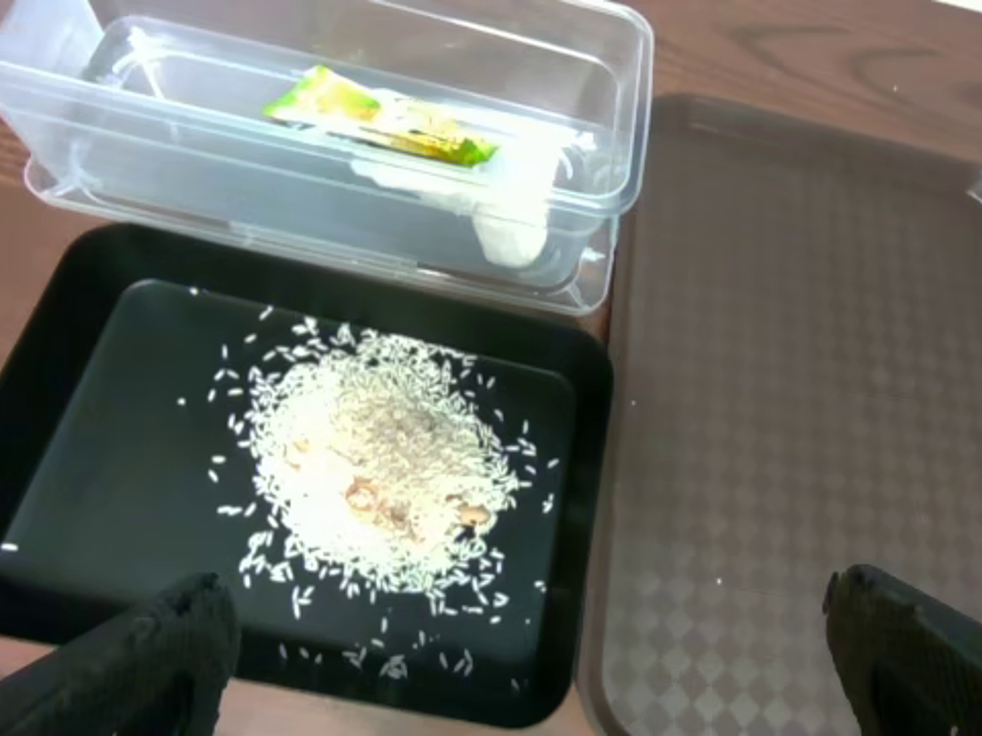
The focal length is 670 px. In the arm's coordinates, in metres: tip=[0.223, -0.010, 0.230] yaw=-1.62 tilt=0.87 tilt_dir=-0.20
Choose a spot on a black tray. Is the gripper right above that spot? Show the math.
Black tray: pixel (78, 483)
Where the gripper would land: (429, 635)
Error right in the picture ≈ -0.168 m
Error up in the picture ≈ 0.063 m
Picture right, in the arm's axes = (cos(yaw), sin(yaw)) = (cos(-1.62), sin(-1.62)) = (-0.049, -0.999)
Picture up, in the arm's axes = (-sin(yaw), cos(yaw)) = (0.999, -0.049)
Move = error right × picture right + error up × picture up = -0.168 × (-0.049, -0.999) + 0.063 × (0.999, -0.049) = (0.071, 0.165) m
New position = tip + move = (0.223, -0.010) + (0.071, 0.165) = (0.294, 0.155) m
Distance to move = √(0.071² + 0.165²) = 0.180 m
Lined up (within 0.02 m)? 0.180 ≥ 0.02, so no
